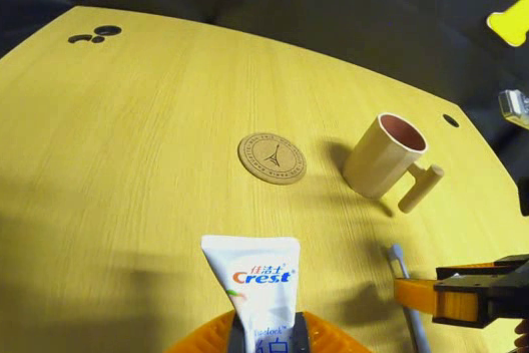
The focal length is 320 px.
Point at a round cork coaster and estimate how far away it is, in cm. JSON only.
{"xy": [272, 159], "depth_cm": 39.9}
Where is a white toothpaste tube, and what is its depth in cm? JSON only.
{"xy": [254, 262], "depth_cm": 11.8}
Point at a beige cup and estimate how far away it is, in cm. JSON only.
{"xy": [388, 151], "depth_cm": 36.6}
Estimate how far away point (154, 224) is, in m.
0.279
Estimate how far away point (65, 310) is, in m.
0.190
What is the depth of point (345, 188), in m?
0.417
